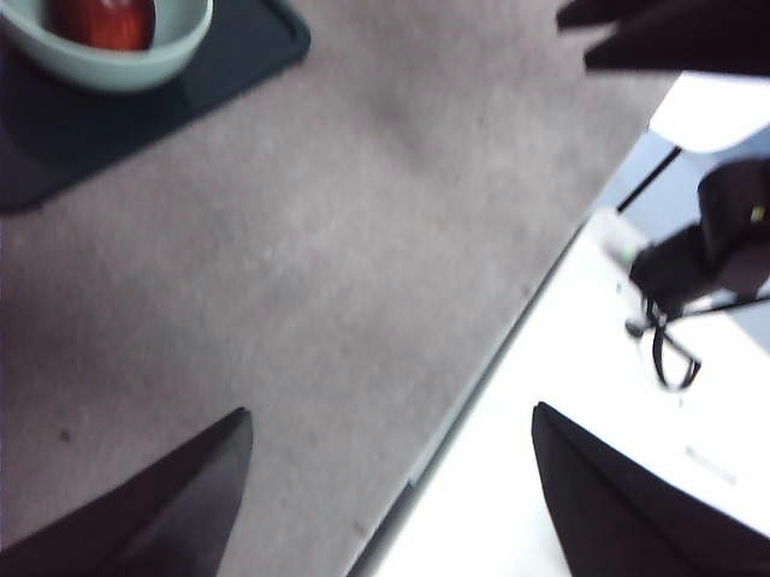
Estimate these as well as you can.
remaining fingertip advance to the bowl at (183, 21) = 283 mm
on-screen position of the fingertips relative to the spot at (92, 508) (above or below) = Above
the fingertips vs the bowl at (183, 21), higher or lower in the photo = Lower
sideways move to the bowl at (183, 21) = Left 135 mm
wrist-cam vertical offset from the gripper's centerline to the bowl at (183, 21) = Up 109 mm
